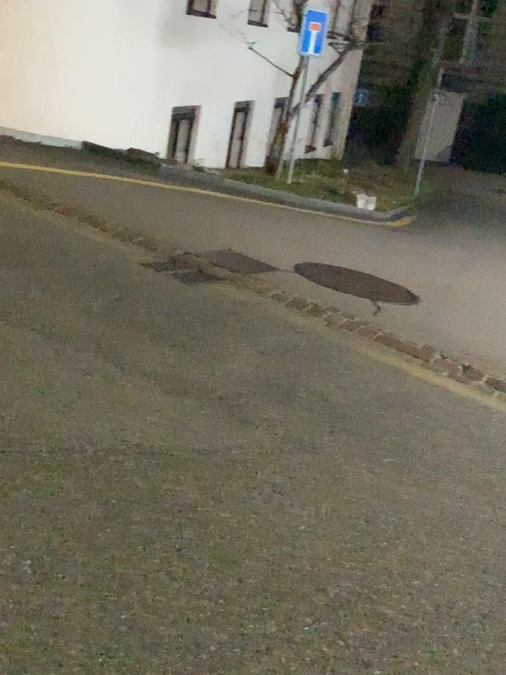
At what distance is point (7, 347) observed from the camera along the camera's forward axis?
4112 mm

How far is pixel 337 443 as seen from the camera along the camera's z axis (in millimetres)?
3923

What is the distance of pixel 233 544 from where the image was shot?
118 inches

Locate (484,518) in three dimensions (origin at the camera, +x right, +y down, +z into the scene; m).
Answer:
(0.91, 0.72, 3.54)

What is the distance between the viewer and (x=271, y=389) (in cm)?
434

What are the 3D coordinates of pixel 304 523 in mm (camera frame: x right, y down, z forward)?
(185, 662, 3218)

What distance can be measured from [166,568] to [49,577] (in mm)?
360

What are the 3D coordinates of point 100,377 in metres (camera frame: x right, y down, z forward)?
(-0.69, 0.18, 4.04)

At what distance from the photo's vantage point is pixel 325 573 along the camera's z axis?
9.65ft

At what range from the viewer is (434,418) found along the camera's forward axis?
176 inches

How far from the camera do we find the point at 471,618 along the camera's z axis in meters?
2.87

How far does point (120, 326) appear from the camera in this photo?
470cm

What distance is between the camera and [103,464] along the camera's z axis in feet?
10.9
